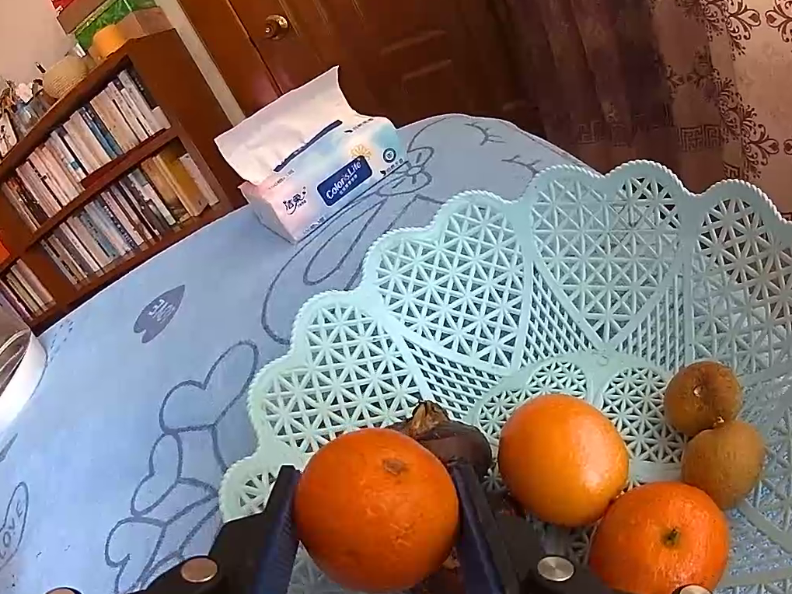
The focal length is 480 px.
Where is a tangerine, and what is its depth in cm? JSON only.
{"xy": [375, 511], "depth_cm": 9.4}
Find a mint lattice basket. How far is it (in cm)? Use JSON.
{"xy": [595, 284], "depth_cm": 18.5}
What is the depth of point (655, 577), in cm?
9.1
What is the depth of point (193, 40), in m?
1.042
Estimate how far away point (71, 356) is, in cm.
43.7
